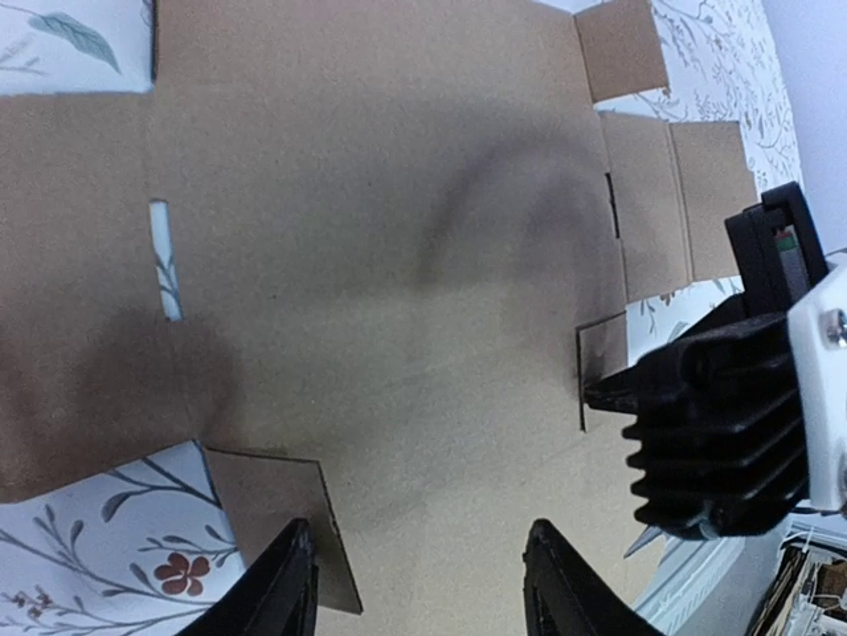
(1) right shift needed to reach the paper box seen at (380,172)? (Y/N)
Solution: N
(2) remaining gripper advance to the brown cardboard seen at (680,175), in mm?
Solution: approx. 172mm
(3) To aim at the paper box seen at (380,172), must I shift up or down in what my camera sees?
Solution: up
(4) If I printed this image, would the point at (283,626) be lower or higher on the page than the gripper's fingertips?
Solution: lower
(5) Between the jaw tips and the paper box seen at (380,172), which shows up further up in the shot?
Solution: the paper box seen at (380,172)
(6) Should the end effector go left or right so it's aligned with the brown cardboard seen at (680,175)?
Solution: right
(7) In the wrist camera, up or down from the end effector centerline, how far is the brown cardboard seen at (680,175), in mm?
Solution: 64mm up
